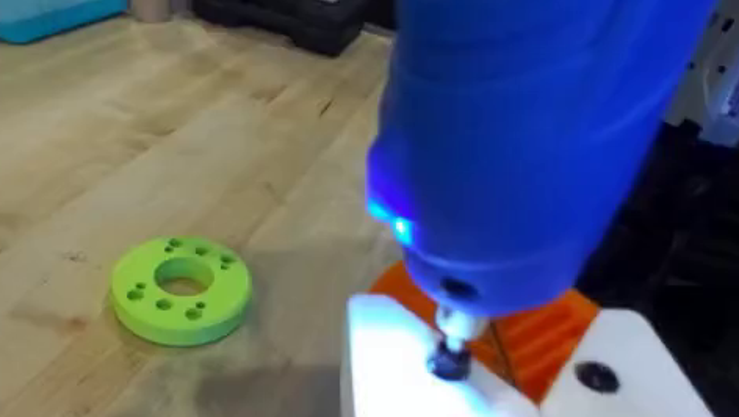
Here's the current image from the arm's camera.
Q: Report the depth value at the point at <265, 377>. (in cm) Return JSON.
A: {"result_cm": 34}
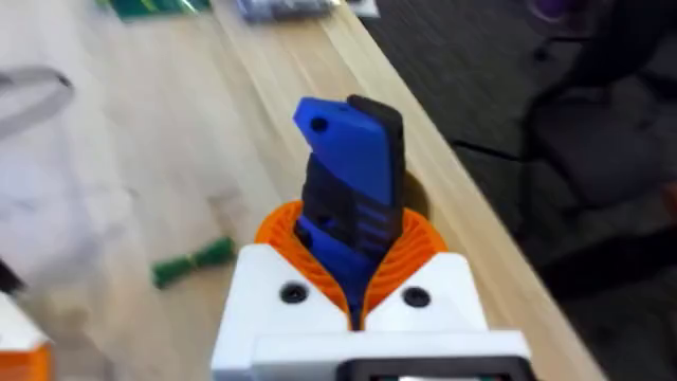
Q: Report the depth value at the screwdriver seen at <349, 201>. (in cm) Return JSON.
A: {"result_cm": 16}
